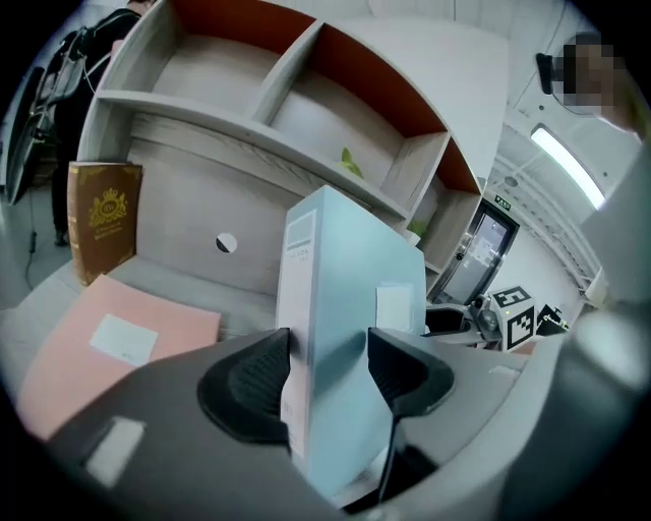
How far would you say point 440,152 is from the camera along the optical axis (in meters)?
0.230

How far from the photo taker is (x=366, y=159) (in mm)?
325

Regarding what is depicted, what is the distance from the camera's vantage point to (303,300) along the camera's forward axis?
0.284 ft

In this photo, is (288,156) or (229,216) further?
(229,216)

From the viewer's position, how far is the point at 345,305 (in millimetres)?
90

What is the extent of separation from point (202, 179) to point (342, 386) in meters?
0.394

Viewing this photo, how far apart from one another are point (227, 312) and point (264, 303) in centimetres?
10.0

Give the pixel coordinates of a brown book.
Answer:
(105, 215)

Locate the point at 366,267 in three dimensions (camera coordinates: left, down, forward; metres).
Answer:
(-0.027, 0.007, 0.103)

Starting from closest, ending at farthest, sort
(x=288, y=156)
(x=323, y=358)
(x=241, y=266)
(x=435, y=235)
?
(x=323, y=358) → (x=288, y=156) → (x=241, y=266) → (x=435, y=235)

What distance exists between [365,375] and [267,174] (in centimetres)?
34.2

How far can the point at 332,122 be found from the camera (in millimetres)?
267

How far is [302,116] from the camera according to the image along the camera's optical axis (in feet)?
0.809

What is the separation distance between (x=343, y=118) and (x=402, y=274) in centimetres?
35.0

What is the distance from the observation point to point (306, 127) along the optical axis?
260 millimetres

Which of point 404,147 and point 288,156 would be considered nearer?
point 288,156

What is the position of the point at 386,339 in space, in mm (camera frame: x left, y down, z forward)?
(-31, 44, 74)

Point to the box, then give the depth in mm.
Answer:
(345, 304), 90 mm

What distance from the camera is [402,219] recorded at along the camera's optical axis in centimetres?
28.3
